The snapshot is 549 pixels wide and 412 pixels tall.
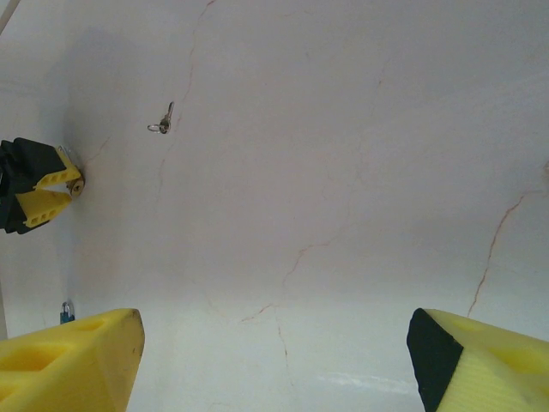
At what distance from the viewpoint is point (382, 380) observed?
0.201 metres

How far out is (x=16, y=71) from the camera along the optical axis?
53.3 centimetres

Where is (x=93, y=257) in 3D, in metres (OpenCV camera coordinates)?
(-0.218, 0.062, 0.409)

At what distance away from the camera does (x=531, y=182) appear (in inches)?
6.06

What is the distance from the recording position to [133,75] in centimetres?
34.0

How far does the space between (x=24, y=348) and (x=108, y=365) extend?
17 millimetres

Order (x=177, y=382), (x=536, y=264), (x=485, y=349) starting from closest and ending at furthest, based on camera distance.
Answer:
(x=485, y=349) < (x=536, y=264) < (x=177, y=382)

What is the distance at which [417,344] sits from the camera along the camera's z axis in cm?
9.0

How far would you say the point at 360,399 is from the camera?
20.9 centimetres

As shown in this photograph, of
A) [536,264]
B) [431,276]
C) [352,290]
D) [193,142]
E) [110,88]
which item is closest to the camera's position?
[536,264]

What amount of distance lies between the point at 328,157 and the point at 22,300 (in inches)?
24.27

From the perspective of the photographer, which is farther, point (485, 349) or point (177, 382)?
point (177, 382)

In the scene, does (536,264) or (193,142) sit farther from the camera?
(193,142)

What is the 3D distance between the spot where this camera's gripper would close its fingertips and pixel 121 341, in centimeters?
4.0

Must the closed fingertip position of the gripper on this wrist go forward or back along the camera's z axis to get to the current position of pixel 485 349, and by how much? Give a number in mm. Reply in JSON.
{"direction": "back", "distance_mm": 25}

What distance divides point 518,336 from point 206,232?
0.787 feet

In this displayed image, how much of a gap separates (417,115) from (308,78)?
0.076 metres

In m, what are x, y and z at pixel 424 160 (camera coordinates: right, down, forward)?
(0.082, -0.025, 0.181)

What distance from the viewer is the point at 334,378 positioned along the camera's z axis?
0.220m

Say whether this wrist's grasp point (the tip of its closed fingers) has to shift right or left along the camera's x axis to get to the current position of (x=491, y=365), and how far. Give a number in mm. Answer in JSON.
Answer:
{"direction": "right", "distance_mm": 40}

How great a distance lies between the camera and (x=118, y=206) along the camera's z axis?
0.369 metres

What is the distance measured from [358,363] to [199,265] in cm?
15.2

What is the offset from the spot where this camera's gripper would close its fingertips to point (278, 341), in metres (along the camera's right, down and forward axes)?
(0.003, 0.065, 0.152)

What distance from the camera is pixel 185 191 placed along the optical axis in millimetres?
300

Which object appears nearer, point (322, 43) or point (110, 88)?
point (322, 43)

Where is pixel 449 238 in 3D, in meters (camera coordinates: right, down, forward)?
(0.092, 0.017, 0.175)

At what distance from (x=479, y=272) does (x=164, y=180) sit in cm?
26.1
